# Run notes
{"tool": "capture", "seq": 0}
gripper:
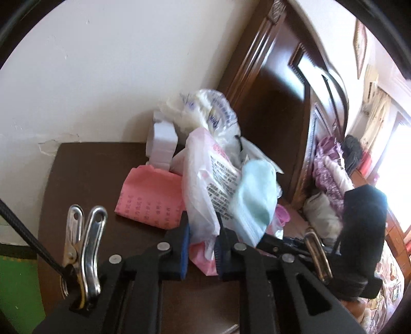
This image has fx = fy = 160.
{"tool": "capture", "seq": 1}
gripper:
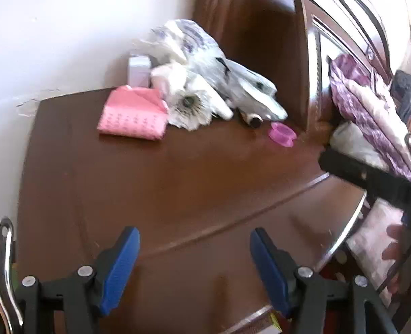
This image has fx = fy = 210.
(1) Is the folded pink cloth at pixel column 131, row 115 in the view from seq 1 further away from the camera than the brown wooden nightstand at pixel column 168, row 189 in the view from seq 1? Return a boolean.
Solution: True
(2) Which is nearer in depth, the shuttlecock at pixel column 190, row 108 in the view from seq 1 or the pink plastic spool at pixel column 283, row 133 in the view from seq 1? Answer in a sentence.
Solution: Between the pink plastic spool at pixel column 283, row 133 in the view from seq 1 and the shuttlecock at pixel column 190, row 108 in the view from seq 1, the nearer to the camera turns out to be the shuttlecock.
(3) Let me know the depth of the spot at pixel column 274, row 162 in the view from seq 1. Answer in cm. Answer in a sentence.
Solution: The camera is separated from the spot at pixel column 274, row 162 in the view from seq 1 by 25.5 centimeters.
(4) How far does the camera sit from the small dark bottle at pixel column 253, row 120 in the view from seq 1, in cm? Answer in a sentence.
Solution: By my estimate, the small dark bottle at pixel column 253, row 120 in the view from seq 1 is 30.6 centimeters from the camera.
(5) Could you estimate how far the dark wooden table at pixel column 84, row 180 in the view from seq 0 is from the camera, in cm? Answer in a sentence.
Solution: The z-distance from the camera to the dark wooden table at pixel column 84, row 180 in the view from seq 0 is 17.0 centimeters.
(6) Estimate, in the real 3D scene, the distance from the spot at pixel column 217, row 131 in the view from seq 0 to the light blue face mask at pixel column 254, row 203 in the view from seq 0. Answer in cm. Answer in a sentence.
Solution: The distance of the spot at pixel column 217, row 131 in the view from seq 0 from the light blue face mask at pixel column 254, row 203 in the view from seq 0 is about 14.1 centimeters.
